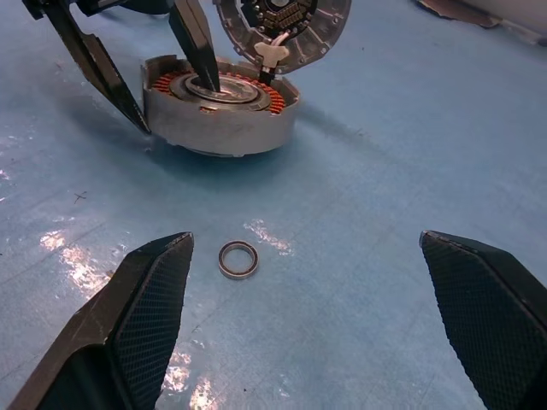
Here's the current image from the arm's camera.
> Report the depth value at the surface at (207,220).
It's roughly 192 millimeters from the lens.
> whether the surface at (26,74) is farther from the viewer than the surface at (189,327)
yes
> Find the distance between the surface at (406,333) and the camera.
168 millimeters, roughly.
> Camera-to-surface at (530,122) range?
Approximately 316 millimeters.
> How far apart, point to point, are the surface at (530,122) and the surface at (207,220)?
My estimate is 321 millimeters.
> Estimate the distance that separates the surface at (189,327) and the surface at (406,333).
Looks like 107 millimeters.
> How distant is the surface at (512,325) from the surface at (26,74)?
Roughly 311 millimeters in a straight line.
